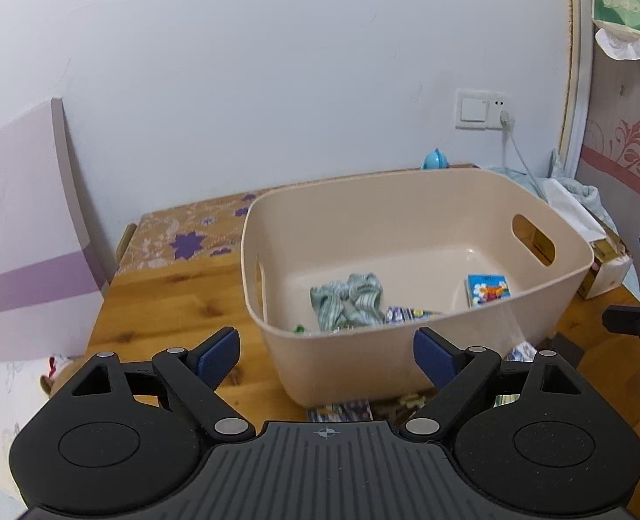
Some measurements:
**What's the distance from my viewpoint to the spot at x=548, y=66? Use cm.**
56.2

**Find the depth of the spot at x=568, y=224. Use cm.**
24.7

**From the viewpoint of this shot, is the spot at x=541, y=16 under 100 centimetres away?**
yes

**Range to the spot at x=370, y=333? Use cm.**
17.9

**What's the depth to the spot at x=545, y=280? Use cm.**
28.4

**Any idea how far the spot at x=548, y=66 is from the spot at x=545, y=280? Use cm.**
67.9

